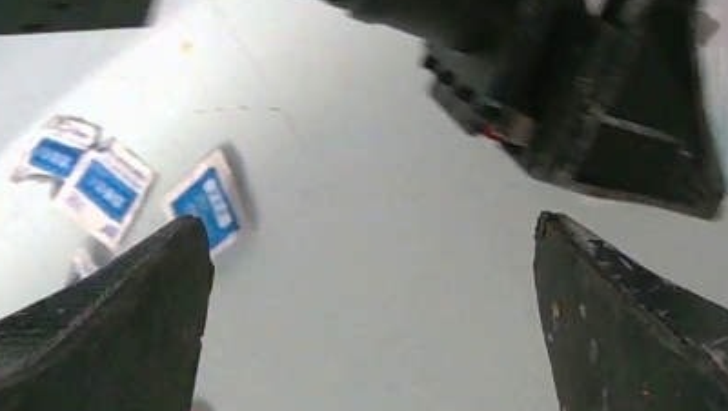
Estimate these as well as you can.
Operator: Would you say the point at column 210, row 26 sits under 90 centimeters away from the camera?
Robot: yes
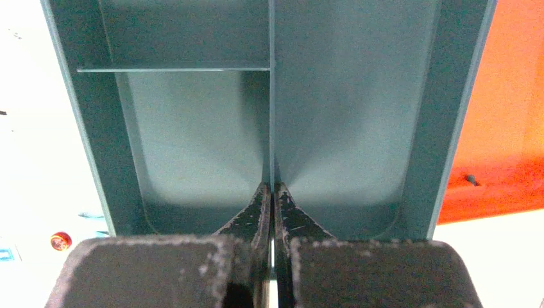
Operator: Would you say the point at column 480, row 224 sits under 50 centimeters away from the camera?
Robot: yes
